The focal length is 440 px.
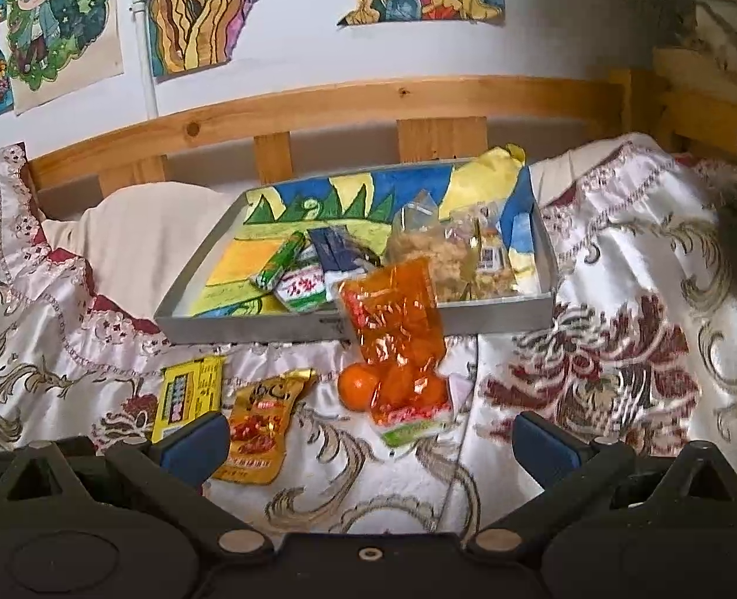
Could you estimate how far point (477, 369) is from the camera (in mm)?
282

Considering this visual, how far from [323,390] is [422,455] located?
11.1cm

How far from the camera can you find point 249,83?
1.816 feet

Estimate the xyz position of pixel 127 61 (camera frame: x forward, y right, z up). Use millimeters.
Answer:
(522, -367, 365)

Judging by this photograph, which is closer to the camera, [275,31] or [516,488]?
[516,488]

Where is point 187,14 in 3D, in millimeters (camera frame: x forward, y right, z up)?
(497, -261, 413)

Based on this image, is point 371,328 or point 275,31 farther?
point 275,31

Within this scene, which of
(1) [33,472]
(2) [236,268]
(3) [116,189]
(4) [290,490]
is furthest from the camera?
(3) [116,189]

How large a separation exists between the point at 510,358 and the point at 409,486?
12.5 centimetres

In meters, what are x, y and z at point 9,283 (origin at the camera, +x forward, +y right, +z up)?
(0.412, -0.450, 0.023)

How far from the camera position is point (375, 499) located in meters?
0.195

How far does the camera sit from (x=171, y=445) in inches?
3.73

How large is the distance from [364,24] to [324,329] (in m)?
0.439

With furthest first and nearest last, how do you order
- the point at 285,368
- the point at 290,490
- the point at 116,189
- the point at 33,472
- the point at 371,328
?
the point at 116,189 → the point at 285,368 → the point at 371,328 → the point at 290,490 → the point at 33,472

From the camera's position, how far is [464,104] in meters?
0.503

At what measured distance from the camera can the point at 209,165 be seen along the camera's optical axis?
55.9 centimetres

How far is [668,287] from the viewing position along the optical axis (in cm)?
26.4

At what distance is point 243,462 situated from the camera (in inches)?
10.06

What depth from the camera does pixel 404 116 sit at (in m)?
0.513

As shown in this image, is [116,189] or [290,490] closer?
[290,490]

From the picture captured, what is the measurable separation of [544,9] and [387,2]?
22.5 centimetres

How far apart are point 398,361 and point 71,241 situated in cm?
46.8

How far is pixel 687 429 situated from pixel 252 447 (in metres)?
0.257
